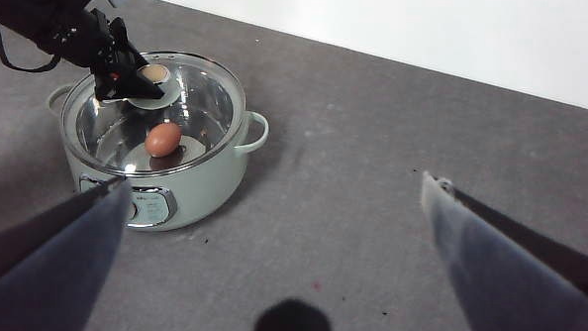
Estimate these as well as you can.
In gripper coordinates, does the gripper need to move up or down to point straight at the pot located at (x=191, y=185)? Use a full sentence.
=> To aim directly at the pot located at (x=191, y=185), the end effector must shift, in its own frame, down.
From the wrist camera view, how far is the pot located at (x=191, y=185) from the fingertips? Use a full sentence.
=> The straight-line distance between the gripper tips and the pot located at (x=191, y=185) is 43.6 centimetres.
